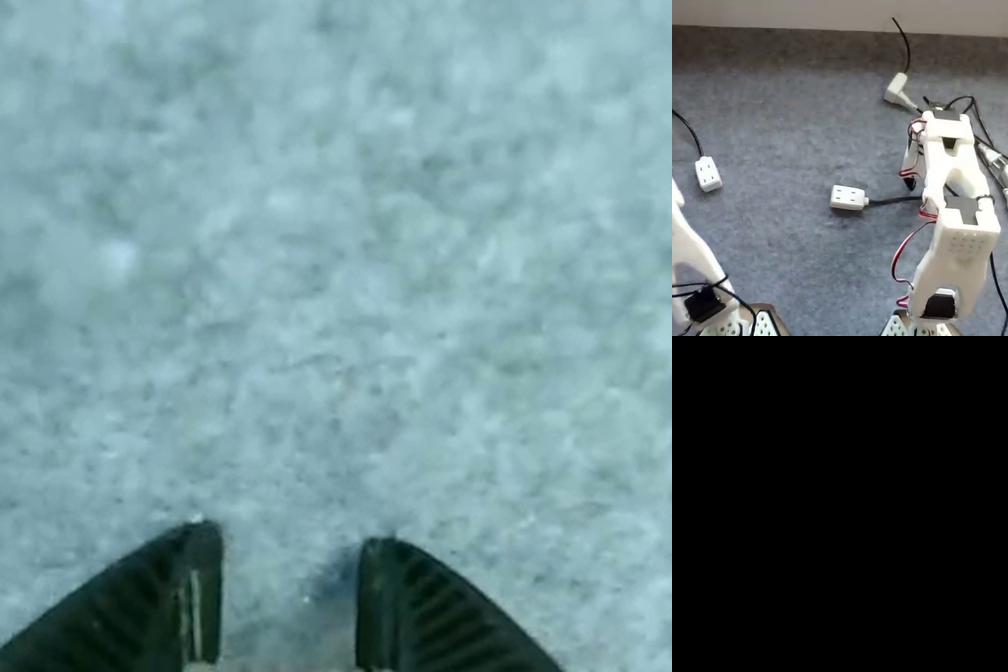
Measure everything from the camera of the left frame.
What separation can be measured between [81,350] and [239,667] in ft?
0.187

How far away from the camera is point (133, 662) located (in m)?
0.090

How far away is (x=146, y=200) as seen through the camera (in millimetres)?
93

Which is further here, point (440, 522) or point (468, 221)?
point (440, 522)

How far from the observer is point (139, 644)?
0.304ft

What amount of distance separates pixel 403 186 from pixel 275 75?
0.057 ft

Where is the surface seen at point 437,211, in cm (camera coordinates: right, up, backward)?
(1.1, 1.3, -9.6)

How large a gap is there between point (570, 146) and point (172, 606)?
2.64 inches

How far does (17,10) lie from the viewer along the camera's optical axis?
0.083 meters

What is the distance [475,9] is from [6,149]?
0.048 meters

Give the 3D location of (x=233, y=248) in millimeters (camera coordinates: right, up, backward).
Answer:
(-11, 9, -96)

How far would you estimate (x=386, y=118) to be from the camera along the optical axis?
0.091 meters

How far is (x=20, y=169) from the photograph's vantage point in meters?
0.090

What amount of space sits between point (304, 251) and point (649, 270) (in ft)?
0.127

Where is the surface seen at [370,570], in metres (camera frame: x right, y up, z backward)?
(0.004, -0.031, -0.113)

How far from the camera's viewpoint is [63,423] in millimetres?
104

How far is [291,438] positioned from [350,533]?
0.018 meters

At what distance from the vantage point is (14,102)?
0.285 ft

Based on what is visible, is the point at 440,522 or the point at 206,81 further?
the point at 440,522

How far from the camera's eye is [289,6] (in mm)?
84

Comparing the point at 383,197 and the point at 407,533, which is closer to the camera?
the point at 383,197
